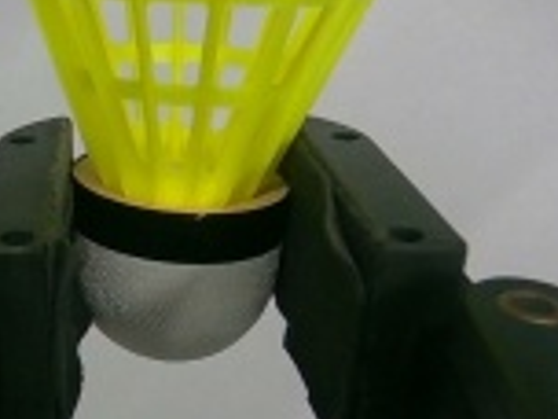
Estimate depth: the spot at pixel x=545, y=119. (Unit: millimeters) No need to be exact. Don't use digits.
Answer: Two hundred sixty-one millimetres
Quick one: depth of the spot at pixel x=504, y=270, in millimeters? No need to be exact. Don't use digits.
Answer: Two hundred fifty-two millimetres
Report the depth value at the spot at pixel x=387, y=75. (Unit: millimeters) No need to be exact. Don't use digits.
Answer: Two hundred forty-eight millimetres
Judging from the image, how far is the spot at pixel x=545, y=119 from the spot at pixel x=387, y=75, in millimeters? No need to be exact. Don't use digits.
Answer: Fifty-one millimetres
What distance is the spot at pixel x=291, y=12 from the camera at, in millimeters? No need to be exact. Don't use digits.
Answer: Eighty-two millimetres
